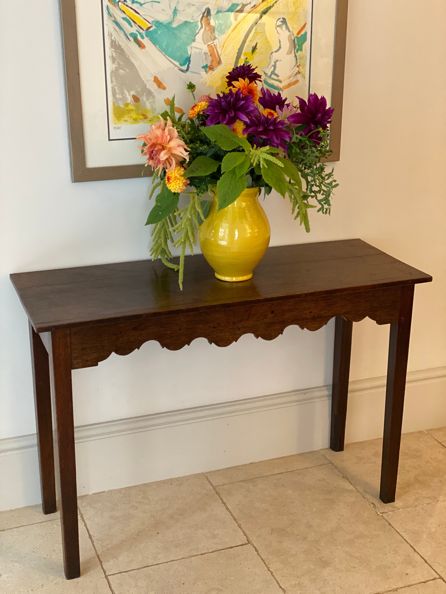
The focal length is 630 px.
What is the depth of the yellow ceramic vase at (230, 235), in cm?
178.4
